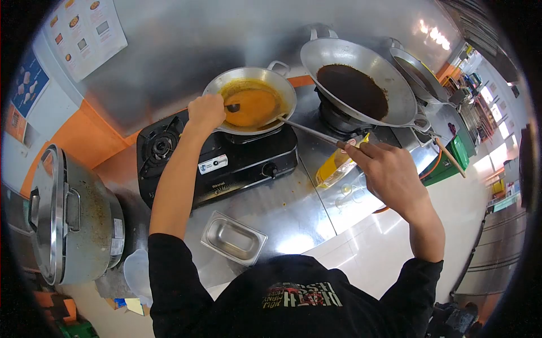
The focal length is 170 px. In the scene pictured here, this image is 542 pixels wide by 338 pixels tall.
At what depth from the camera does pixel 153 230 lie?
22.7 cm

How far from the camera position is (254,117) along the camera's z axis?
0.538 m

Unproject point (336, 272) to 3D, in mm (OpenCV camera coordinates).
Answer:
(189, 292, 395)

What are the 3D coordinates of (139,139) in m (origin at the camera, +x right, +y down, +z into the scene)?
(-0.489, -0.109, 0.518)

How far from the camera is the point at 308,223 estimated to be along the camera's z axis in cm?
57.3

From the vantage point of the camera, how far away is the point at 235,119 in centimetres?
53.0

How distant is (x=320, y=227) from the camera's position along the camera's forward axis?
22.47 inches

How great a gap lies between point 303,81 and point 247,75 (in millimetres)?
481

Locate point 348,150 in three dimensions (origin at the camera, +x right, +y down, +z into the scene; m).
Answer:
(0.132, -0.030, 0.267)

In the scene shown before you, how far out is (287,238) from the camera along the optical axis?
557 mm

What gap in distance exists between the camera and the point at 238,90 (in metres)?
0.575

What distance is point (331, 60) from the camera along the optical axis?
62.5cm

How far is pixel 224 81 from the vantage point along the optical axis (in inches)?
21.63
